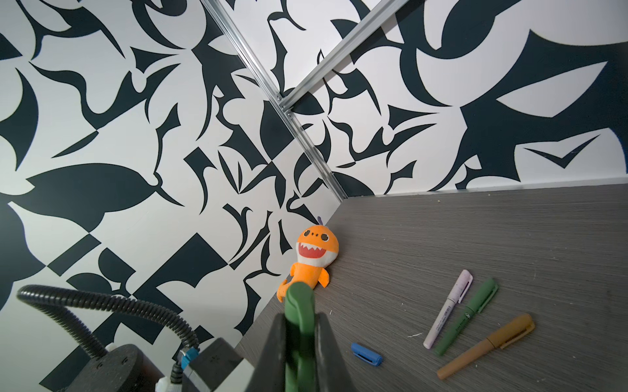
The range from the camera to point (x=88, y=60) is 547 millimetres.
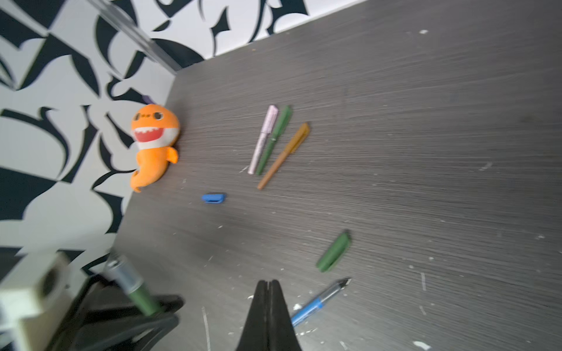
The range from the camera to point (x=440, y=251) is 214 millimetres.
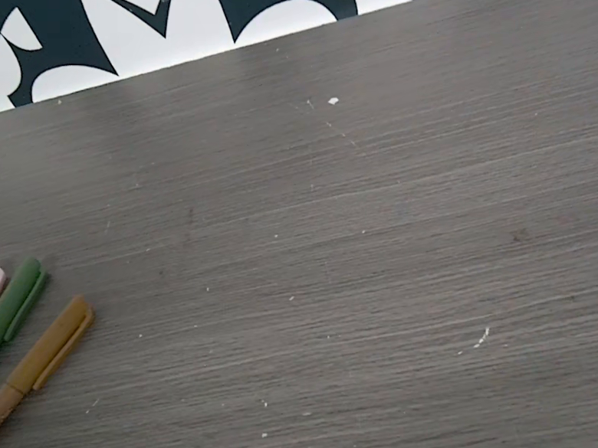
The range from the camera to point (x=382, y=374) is 235 millimetres.
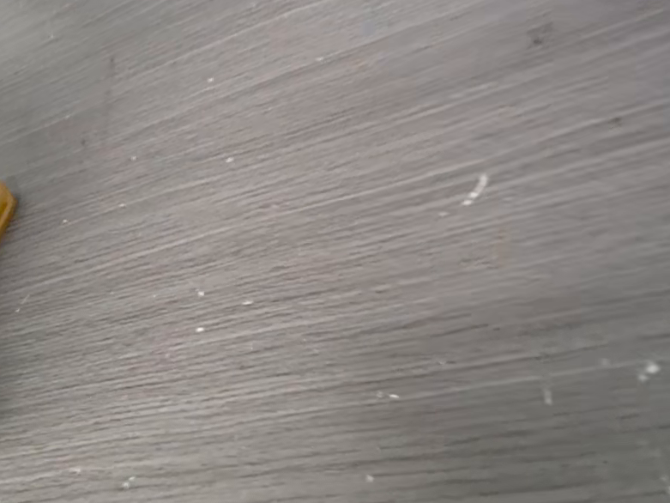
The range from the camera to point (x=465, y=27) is 241 millimetres.
